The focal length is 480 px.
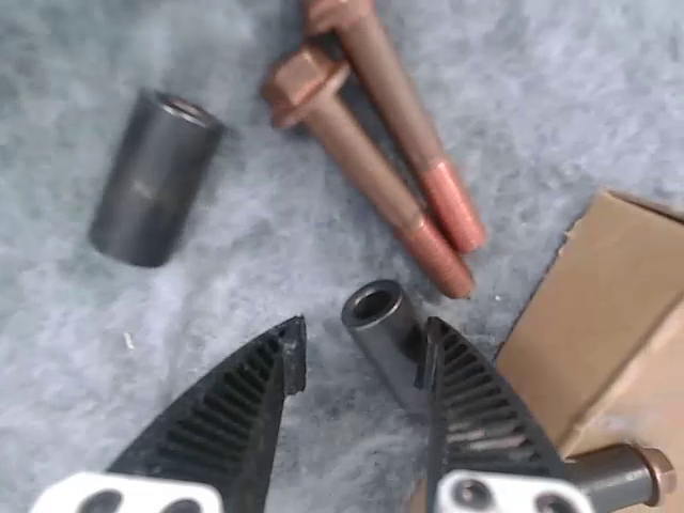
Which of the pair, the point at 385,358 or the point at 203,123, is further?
the point at 385,358

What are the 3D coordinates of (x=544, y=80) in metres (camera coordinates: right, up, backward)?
(0.048, 0.044, -0.121)

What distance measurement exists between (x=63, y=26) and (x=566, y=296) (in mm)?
143

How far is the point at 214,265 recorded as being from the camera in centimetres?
12.3

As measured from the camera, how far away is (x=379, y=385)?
0.493 feet

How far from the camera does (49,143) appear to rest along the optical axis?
0.10 m

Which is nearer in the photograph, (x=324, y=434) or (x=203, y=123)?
(x=203, y=123)

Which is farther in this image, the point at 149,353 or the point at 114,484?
the point at 149,353

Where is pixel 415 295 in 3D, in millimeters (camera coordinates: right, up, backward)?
(18, -11, -141)

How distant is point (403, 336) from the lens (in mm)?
132

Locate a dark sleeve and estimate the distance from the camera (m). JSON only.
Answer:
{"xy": [382, 322], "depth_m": 0.127}

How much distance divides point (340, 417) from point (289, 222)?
0.07m

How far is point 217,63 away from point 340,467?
0.411ft

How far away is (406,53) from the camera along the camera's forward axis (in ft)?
0.38

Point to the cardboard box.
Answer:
[609, 310]

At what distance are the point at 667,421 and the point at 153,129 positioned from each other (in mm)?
200

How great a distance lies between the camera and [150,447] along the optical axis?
0.08 m

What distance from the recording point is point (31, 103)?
100 millimetres

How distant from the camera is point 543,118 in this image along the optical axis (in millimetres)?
125
